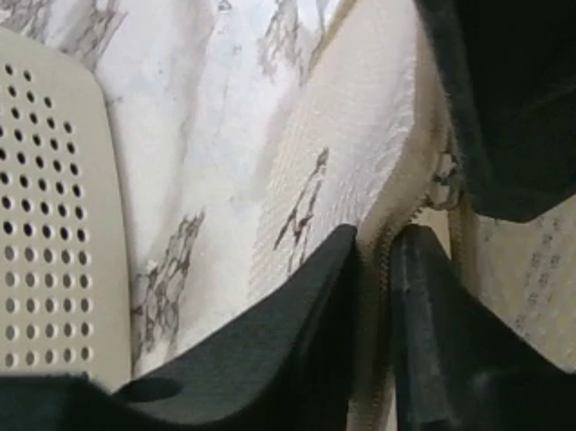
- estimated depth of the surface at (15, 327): 32.6 centimetres
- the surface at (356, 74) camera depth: 16.8 centimetres
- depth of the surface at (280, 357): 8.6 centimetres
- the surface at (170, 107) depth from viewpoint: 40.2 centimetres
